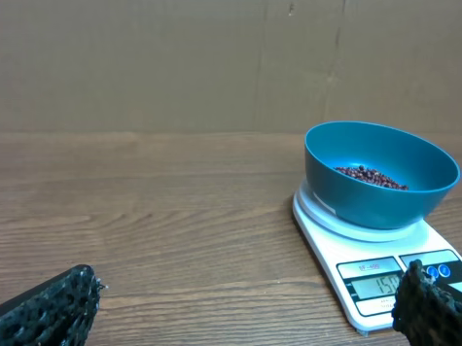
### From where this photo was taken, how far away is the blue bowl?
43.3 centimeters

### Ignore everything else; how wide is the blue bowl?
13.7 centimeters

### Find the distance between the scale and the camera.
31.9 centimeters

